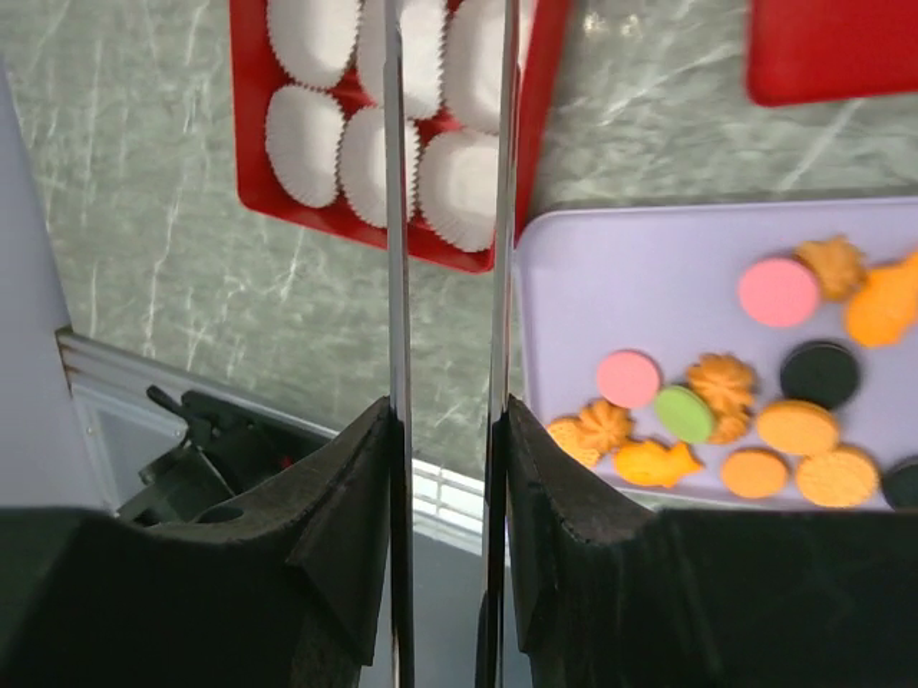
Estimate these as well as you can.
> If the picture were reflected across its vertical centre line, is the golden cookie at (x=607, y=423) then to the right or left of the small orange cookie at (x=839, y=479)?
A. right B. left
A.
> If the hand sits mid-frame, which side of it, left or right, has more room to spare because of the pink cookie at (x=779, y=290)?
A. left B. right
A.
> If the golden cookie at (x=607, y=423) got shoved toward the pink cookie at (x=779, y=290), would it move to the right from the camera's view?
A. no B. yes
B.
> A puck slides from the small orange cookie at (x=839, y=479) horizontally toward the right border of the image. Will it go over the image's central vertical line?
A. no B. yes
A.
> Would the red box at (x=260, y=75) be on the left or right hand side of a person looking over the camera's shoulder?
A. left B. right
A.
